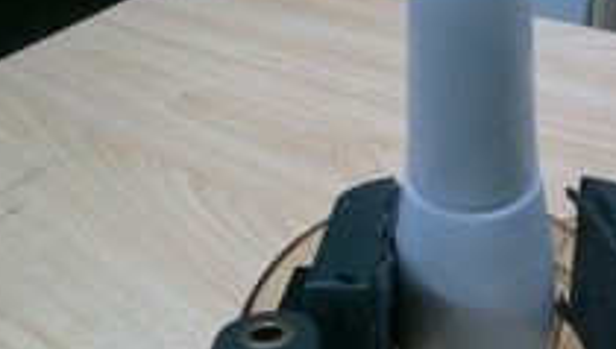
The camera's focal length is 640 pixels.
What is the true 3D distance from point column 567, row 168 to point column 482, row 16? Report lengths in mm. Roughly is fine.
about 247mm
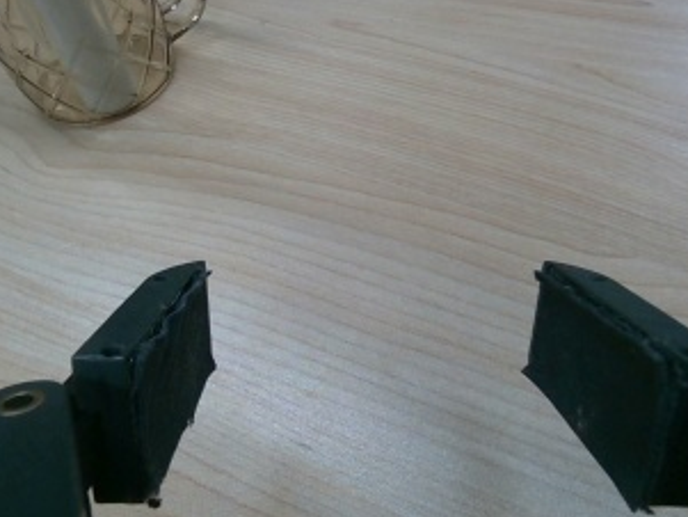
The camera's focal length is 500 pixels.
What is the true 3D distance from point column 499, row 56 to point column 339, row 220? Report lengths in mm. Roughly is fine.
about 115mm
